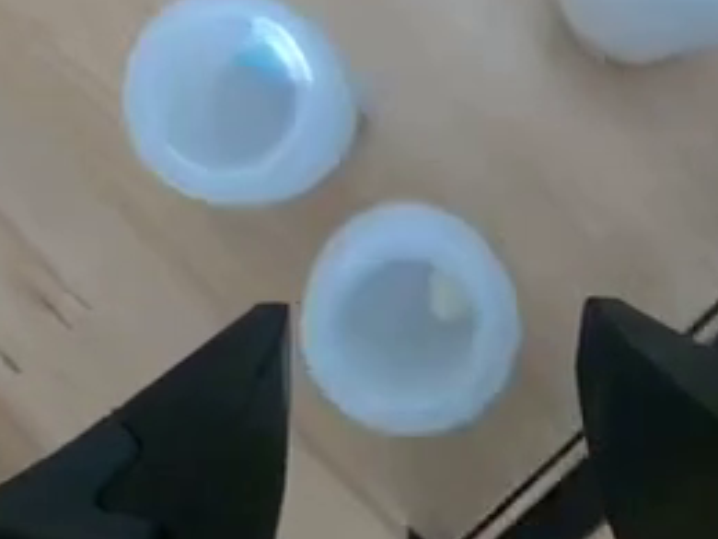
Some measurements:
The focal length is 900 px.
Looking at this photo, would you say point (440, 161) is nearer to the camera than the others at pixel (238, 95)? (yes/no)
No.
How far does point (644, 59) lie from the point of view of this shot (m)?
Estimated at 0.176 m.
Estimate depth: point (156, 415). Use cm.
Around 7.6 cm.
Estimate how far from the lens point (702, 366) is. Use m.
It's 0.087 m away.
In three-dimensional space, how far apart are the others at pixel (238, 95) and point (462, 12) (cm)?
Approximately 7.1 cm.
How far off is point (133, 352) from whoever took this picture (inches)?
I'd estimate 13.7 in.
